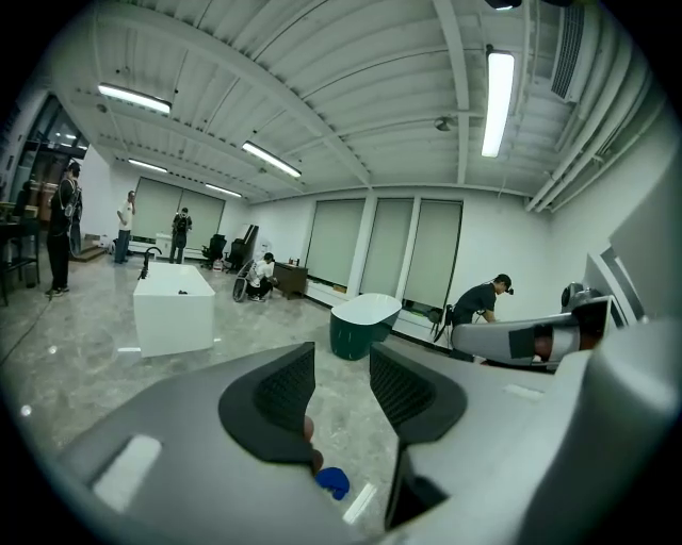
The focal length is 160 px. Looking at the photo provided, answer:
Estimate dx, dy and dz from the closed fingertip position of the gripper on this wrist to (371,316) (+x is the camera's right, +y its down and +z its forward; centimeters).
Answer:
(35.2, 60.8, 205.8)

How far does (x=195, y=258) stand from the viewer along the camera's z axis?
15.428ft

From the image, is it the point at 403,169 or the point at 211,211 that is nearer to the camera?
the point at 403,169

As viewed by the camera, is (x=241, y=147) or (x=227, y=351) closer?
(x=227, y=351)

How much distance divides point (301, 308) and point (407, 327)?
2.031 meters

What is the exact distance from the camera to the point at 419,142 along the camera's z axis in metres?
1.769

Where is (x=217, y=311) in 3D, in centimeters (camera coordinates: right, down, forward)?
(-187.8, 62.4, 197.3)

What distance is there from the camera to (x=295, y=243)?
14.049 ft

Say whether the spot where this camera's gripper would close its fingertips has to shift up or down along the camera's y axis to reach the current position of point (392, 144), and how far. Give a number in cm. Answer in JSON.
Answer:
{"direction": "up", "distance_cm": 188.4}

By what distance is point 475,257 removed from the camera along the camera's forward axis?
2218mm

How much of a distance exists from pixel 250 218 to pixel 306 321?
5443mm

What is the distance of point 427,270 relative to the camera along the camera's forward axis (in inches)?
104.14

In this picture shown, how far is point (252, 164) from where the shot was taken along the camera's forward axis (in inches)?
104.22

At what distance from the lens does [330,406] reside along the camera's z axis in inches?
39.76

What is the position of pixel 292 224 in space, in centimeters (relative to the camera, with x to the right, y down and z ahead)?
(-152.6, -130.6, 443.6)

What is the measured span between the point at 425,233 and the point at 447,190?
3.029ft

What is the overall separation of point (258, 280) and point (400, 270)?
2.708 m

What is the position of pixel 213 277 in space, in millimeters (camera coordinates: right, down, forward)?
(-3453, 215, 3538)

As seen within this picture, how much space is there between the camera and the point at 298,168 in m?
3.104

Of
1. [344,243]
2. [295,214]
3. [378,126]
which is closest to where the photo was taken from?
[378,126]

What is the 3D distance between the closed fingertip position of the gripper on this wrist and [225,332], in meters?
2.138

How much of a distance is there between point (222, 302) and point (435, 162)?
415.7cm

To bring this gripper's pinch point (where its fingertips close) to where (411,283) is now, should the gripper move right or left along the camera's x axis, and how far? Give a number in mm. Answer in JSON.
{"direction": "right", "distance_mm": 1187}

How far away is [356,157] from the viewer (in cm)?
244.4

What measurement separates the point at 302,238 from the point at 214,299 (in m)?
3.112

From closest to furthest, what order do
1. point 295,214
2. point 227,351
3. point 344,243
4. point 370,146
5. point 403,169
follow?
point 227,351 → point 370,146 → point 403,169 → point 344,243 → point 295,214
